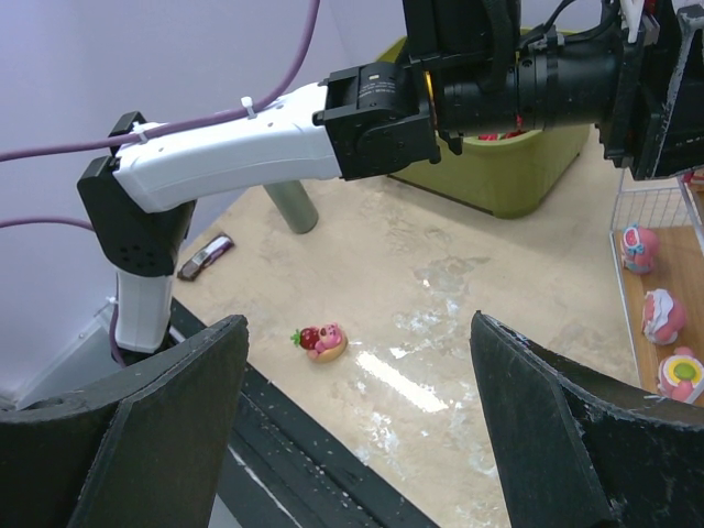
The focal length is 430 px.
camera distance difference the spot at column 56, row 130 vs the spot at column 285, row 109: 14.7 inches
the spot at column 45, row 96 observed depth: 26.3 inches
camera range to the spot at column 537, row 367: 3.7 inches
